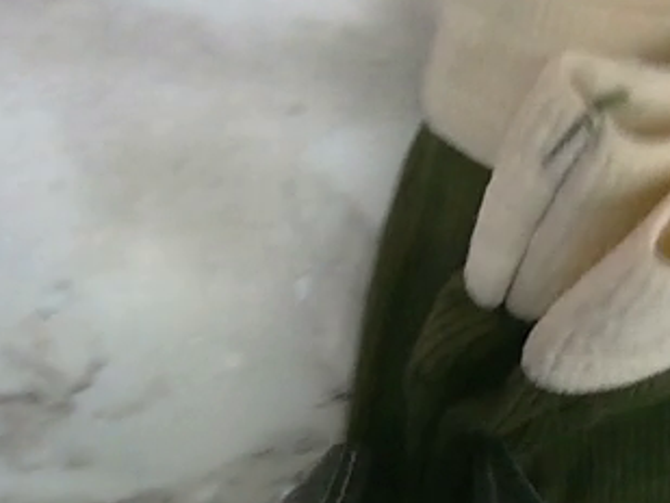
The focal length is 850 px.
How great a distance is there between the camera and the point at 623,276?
0.320ft

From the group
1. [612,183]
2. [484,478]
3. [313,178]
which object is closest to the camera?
[612,183]

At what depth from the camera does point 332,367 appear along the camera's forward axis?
152 mm

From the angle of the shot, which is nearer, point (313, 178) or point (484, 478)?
point (484, 478)

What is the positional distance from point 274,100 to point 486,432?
6.2cm

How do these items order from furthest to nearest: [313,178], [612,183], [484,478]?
[313,178]
[484,478]
[612,183]

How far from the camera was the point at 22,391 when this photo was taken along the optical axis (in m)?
0.154

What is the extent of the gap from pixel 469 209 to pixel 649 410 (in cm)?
4.7

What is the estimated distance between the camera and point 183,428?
0.512ft

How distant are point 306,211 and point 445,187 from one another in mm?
24

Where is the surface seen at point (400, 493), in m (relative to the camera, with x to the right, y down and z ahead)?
(0.011, 0.042, 0.144)

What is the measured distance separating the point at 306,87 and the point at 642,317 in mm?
65

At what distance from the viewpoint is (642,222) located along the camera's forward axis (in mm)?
97

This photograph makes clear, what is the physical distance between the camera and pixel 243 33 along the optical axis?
135 millimetres

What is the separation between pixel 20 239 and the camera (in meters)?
0.146

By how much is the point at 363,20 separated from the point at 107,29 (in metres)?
0.038

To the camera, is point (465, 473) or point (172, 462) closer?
point (465, 473)

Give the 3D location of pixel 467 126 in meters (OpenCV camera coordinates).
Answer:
(0.018, -0.017, 0.118)

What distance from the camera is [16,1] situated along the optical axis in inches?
5.31

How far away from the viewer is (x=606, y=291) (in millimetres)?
100

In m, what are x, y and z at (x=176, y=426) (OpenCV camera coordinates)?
(-0.028, 0.032, 0.156)

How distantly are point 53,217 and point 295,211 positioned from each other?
0.038 m
